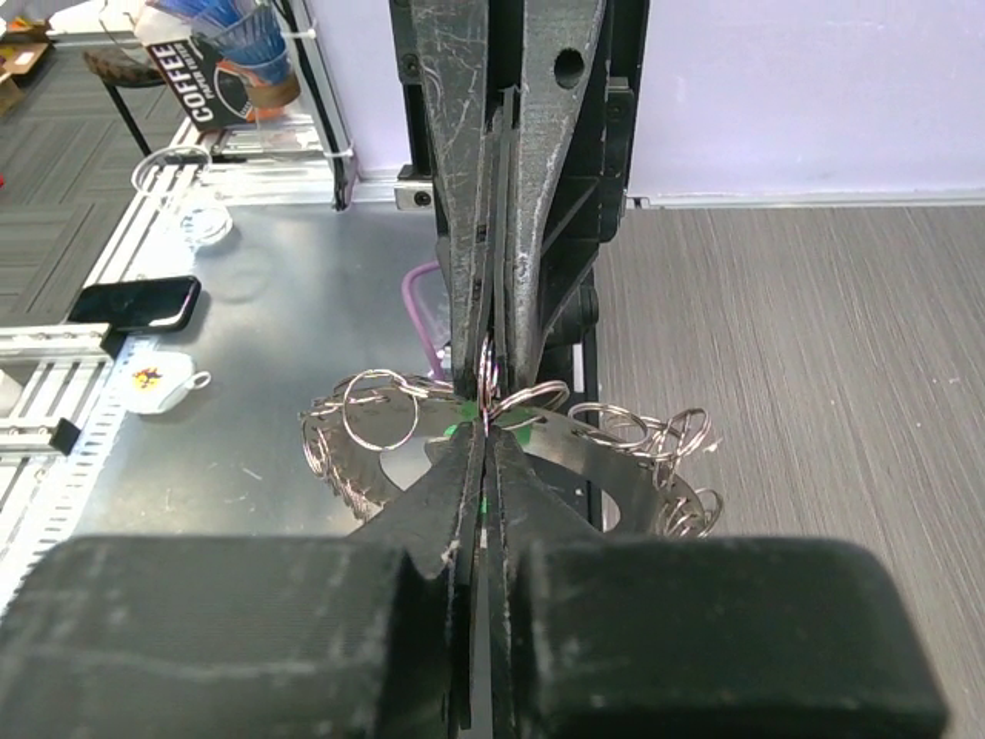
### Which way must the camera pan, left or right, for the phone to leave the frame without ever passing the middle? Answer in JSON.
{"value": "right"}

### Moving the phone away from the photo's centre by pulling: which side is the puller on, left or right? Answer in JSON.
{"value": "left"}

